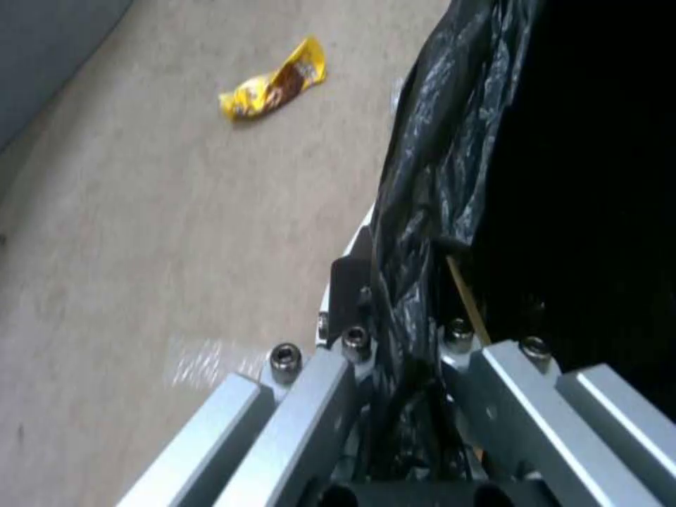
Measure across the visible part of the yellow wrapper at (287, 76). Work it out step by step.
True span ≈ 18.1 cm
Opposite edges: (227, 115), (323, 53)
Apparent span = sqrt((323 - 227)^2 + (115 - 53)^2) = 114 px
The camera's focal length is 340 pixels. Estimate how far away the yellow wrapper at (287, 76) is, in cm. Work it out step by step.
Depth = focal length * true span / apparent span = 340 * 18.1 / 114 = 54.0 cm
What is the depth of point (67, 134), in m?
0.628
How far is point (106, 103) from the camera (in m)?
0.647
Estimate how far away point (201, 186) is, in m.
0.545
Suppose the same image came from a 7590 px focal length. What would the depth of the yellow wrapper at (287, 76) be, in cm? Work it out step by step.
Depth = focal length * true span / apparent span = 7590 * 18.1 / 114 = 1205.1 cm
